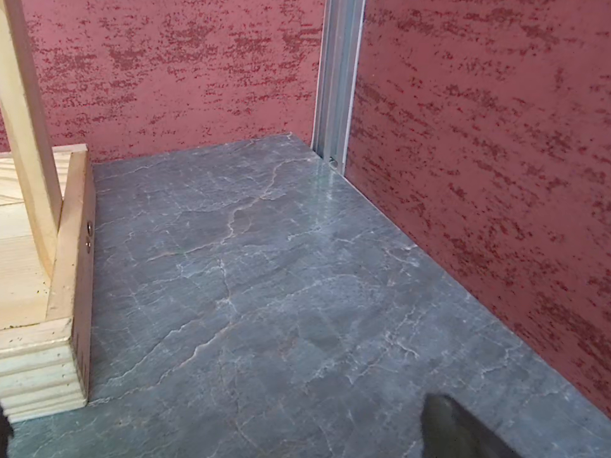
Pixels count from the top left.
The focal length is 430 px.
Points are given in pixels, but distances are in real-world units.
Between the spot at (197, 73) and the spot at (145, 275), the distance is 9.5 in.
In camera coordinates, the spot at (398, 410) has a depth of 10.6 in.
Of the spot at (197, 73) and the spot at (354, 129), the one nearer the lens is the spot at (197, 73).
Judging by eye, the spot at (145, 275) is 12.7 in from the camera.
